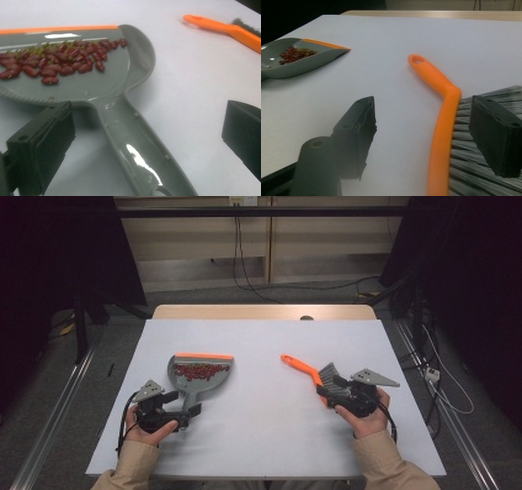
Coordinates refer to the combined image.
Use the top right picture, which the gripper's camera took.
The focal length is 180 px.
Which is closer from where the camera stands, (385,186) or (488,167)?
(488,167)

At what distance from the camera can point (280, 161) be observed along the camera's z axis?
19.0 centimetres

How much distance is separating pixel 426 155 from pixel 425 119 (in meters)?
0.04

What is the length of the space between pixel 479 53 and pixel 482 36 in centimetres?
5.1

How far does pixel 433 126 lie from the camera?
0.17 metres

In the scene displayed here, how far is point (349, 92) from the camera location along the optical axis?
247 millimetres

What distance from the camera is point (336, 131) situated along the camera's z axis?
0.07 m

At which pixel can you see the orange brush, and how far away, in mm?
[440,135], 150 mm

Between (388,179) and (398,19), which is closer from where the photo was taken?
(388,179)

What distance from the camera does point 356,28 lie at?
0.43 metres

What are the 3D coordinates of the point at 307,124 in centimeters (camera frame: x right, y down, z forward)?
(-10.0, 3.2, 22.1)

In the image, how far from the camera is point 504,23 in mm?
285

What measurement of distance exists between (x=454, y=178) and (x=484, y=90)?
110mm

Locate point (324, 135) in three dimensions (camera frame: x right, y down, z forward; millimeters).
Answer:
(-73, 41, 201)

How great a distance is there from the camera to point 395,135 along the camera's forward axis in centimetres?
17.5

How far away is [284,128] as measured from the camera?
0.23 metres

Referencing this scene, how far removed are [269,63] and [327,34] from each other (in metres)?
0.14

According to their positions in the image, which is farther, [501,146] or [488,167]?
[488,167]
